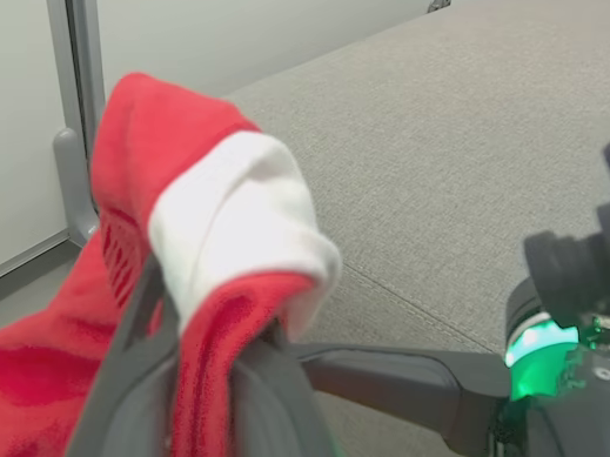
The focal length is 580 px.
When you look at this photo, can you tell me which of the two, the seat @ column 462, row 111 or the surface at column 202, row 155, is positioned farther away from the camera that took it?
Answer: The seat @ column 462, row 111
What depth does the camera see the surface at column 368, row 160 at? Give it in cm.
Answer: About 49.6 cm
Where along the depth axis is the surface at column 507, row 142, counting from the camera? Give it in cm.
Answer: About 52.4 cm
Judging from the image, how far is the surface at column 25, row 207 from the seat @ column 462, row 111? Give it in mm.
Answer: About 567 mm
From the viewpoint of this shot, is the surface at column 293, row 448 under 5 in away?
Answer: Yes
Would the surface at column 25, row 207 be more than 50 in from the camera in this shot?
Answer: No
